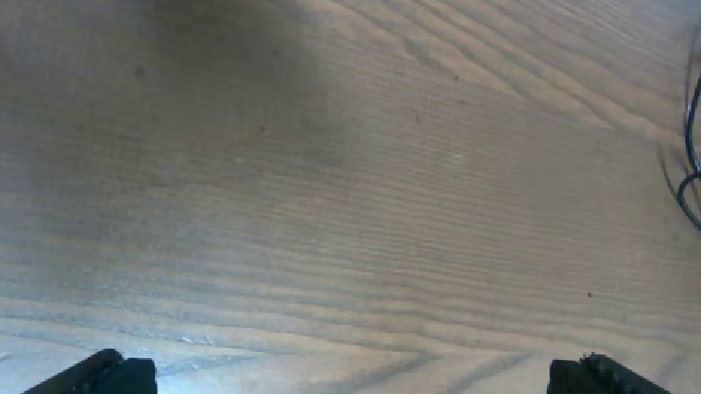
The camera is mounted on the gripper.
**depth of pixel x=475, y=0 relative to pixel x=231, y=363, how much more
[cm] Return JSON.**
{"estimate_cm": 10}

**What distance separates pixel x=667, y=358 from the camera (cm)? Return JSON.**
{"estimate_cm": 40}

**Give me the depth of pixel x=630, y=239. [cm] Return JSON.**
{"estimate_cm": 39}

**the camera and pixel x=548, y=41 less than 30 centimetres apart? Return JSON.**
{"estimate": false}

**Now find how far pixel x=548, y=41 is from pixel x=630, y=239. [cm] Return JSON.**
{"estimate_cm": 17}

